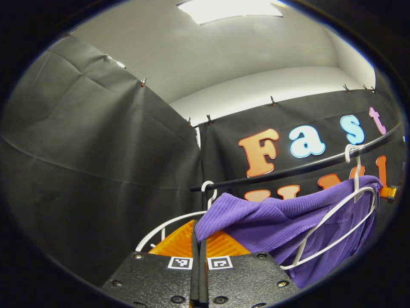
Question: distance from camera to the black rail at (303, 167)?
Answer: Approx. 0.183 m.

Question: Looking at this photo, what's the depth of pixel (279, 115)?
Answer: Approx. 0.808 m.

Question: How far away does pixel (147, 159) sit from the point where this was shot?
Answer: Approx. 0.546 m.

